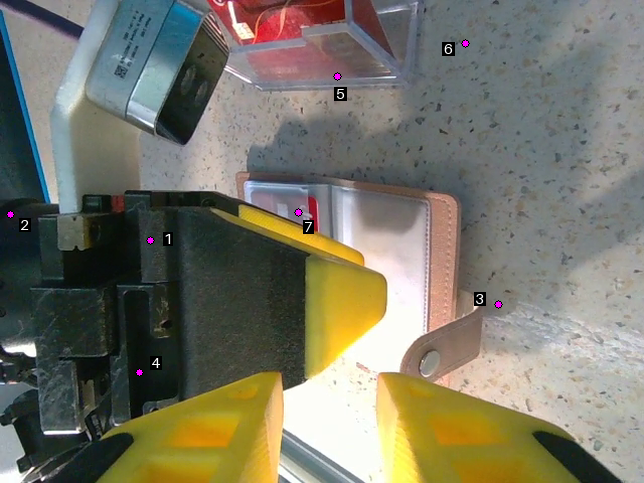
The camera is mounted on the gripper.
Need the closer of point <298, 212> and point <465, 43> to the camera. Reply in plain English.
When point <298, 212> and point <465, 43> are compared by distance to the camera, the closer is point <465, 43>.
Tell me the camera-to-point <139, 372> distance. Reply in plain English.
From the lens, point <139, 372> is about 4.4 in away.
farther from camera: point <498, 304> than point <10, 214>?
yes
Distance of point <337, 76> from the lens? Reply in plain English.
From the lens, point <337, 76> is about 7.4 in away.
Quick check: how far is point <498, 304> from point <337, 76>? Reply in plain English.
Point <337, 76> lies at a distance from point <498, 304> of about 5.0 in.
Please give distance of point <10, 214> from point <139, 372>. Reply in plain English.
From point <10, 214> to point <139, 372> it is 2.8 in.
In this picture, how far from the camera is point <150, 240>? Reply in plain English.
The range from the camera to point <150, 240> is 4.1 in.
